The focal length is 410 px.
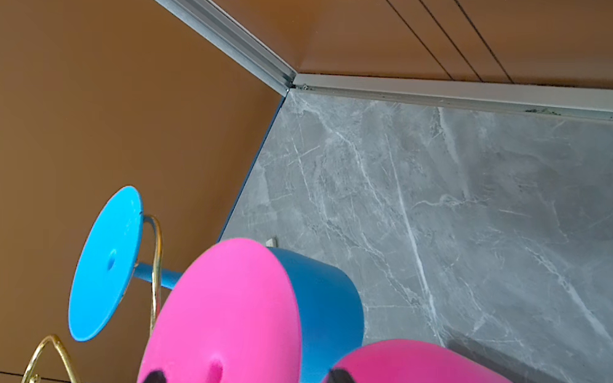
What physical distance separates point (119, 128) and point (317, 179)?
329 mm

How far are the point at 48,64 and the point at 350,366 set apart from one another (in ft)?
1.927

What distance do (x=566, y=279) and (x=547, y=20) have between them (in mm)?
210

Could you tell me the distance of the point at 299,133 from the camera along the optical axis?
69.0cm

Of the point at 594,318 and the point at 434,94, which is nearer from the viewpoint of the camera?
the point at 594,318

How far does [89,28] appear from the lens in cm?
56.8

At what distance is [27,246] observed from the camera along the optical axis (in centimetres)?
58.8

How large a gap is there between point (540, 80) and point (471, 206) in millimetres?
152

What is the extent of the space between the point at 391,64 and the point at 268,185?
26.4cm

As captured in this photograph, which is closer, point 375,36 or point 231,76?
point 375,36

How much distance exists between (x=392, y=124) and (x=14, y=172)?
1.780 feet

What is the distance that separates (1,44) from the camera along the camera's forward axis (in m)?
0.502

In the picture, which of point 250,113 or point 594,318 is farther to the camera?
point 250,113

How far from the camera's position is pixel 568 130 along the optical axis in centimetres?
43.1

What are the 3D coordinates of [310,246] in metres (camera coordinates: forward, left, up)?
(0.591, 0.000, -0.069)

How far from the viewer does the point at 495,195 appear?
0.454 m

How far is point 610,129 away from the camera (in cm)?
40.9

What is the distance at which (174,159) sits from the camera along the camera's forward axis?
70.6 cm

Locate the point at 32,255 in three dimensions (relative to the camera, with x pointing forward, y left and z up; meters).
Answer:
(0.595, 0.426, -0.093)

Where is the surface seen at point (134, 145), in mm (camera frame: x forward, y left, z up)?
(654, 290, 72)

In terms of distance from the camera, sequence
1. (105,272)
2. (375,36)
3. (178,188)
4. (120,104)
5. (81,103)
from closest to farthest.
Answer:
(105,272) → (375,36) → (81,103) → (120,104) → (178,188)

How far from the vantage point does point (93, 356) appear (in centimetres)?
70.0

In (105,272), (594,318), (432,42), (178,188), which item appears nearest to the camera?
(105,272)
